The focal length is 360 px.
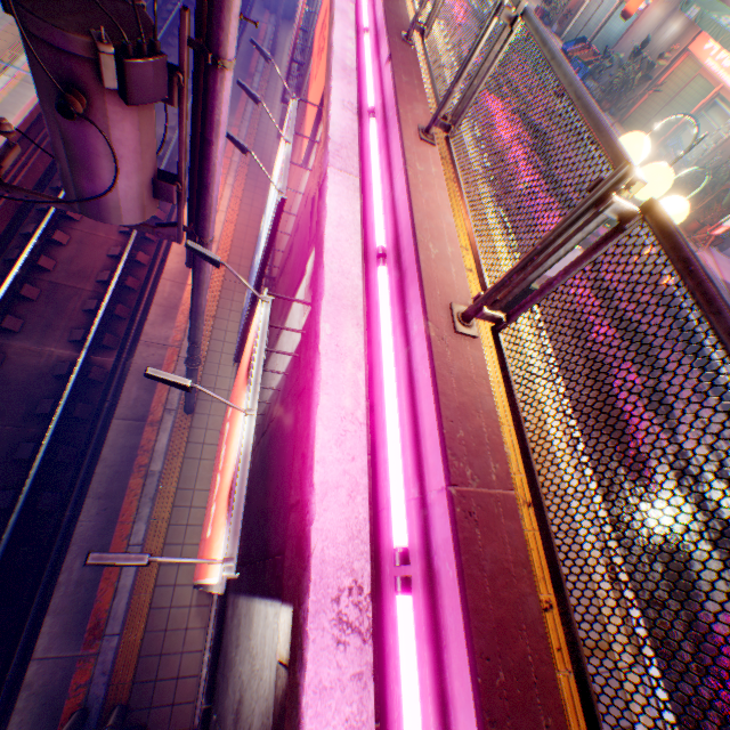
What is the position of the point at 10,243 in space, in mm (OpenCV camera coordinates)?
(-9658, -3313, 9953)

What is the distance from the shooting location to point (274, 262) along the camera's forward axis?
431 inches

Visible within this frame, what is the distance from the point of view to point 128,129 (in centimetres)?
294

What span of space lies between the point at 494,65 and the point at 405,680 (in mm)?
4604

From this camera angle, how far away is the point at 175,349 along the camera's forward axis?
898cm

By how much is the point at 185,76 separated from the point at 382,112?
8.18 ft

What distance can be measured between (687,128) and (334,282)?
18449 millimetres

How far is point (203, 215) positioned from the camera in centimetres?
385

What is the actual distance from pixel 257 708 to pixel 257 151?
1576 centimetres

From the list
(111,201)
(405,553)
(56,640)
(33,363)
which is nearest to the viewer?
(405,553)

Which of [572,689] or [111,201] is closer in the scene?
[572,689]

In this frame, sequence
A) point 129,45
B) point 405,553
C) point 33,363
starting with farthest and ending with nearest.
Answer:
point 33,363
point 129,45
point 405,553

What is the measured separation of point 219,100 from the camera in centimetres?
294

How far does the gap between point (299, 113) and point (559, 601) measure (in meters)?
15.4

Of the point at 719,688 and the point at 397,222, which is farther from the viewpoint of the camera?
the point at 397,222

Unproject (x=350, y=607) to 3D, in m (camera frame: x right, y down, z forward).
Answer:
(-0.09, 1.48, 2.23)

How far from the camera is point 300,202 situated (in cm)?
785

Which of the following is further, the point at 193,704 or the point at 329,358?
the point at 193,704

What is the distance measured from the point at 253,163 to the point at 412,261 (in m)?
13.2

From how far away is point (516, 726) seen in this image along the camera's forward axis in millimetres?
1577

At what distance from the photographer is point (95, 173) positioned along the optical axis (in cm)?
313

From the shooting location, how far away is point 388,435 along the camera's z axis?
2297 millimetres

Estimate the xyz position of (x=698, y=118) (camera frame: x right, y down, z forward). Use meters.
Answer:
(12.85, -9.51, 14.05)
